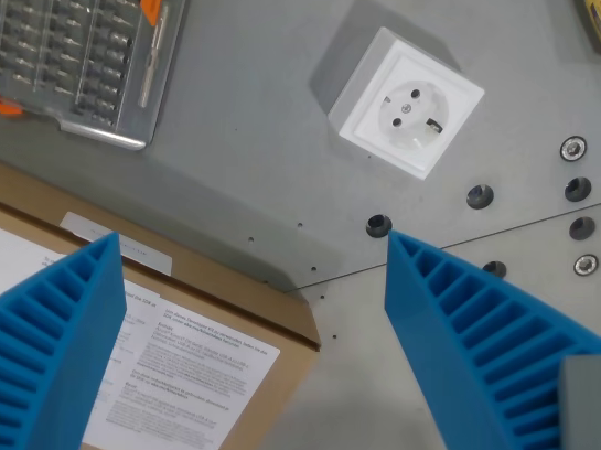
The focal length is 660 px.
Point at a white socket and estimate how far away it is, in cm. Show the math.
Pixel: (404, 105)
Endpoints: (352, 75), (453, 137)
Apparent size = sqrt((453 - 352)^2 + (137 - 75)^2) = 119 px
True size ≈ 7.1 cm
Distance from the camera = focal length * true size / apparent size = 660 * 7.1 / 119 = 39.4 cm
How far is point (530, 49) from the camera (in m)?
0.42
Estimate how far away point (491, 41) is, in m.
0.41
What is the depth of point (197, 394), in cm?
45.4
